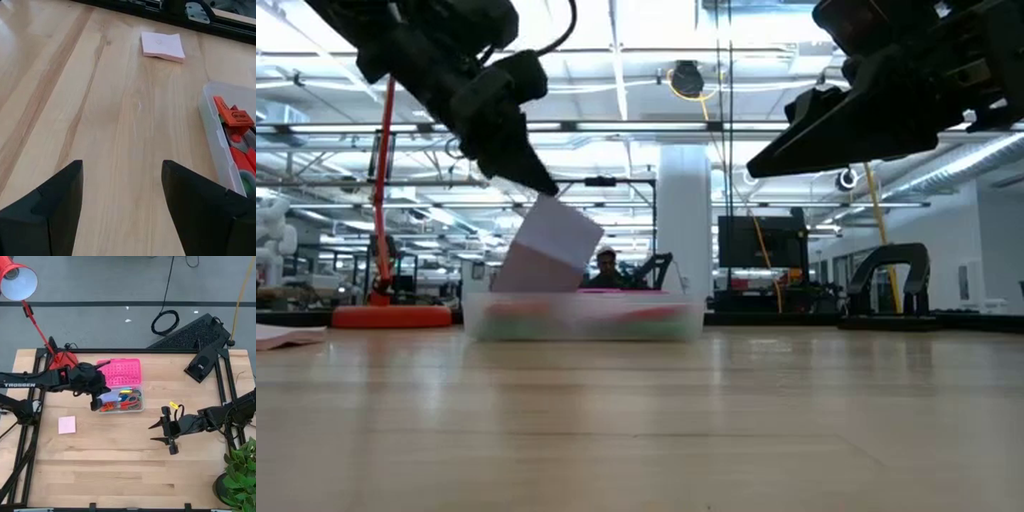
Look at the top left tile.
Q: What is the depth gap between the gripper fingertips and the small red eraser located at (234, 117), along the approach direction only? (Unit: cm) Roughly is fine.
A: 18 centimeters from the fingertips.
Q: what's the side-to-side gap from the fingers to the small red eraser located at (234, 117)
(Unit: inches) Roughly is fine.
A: Maybe 6 inches to the right.
